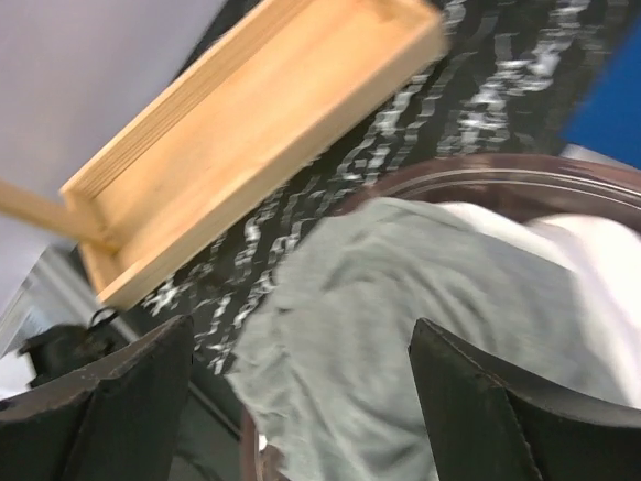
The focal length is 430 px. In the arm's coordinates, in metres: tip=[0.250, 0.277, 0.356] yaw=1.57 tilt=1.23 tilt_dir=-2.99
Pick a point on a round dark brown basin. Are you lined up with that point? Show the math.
Round dark brown basin: pixel (475, 177)
Spot straight below the gripper: (388, 364)
Error right in the image ≈ 0.069 m
Error up in the image ≈ 0.176 m
Image right, in the arm's axes = (cos(yaw), sin(yaw)) = (cos(1.57), sin(1.57)) = (0.001, 1.000)
Image up, in the arm's axes = (-sin(yaw), cos(yaw)) = (-1.000, 0.001)
Move = error right · image right + error up · image up = 0.069 · (0.001, 1.000) + 0.176 · (-1.000, 0.001) = (-0.176, 0.069) m
New position = tip + move = (0.250, 0.277) + (-0.176, 0.069) = (0.074, 0.346) m
Length of the move = √((-0.176)² + 0.069²) = 0.189 m
Lined up (within 0.02 m)? 0.189 ≥ 0.02, so no
